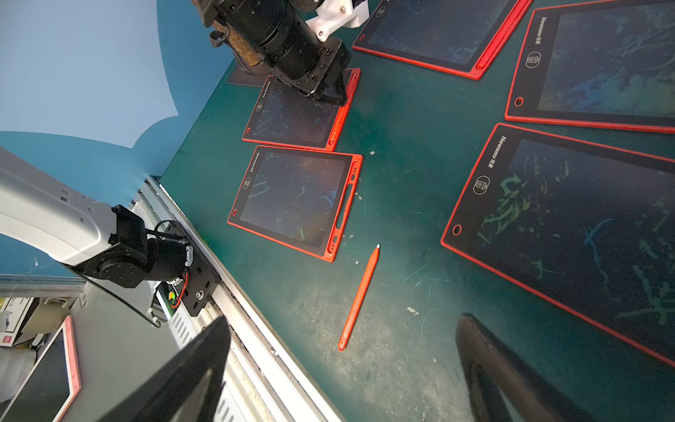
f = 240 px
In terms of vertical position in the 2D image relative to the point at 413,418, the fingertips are further up.
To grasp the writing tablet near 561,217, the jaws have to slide right.
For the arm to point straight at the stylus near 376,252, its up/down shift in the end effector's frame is 9.6 cm down.
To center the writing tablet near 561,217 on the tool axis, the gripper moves 20.7 cm to the right and 2.6 cm down.
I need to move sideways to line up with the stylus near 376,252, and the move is 4.5 cm to the right.
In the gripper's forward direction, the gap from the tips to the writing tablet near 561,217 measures 12.8 cm.
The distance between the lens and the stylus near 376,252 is 28.7 cm.
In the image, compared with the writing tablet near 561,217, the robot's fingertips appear lower.
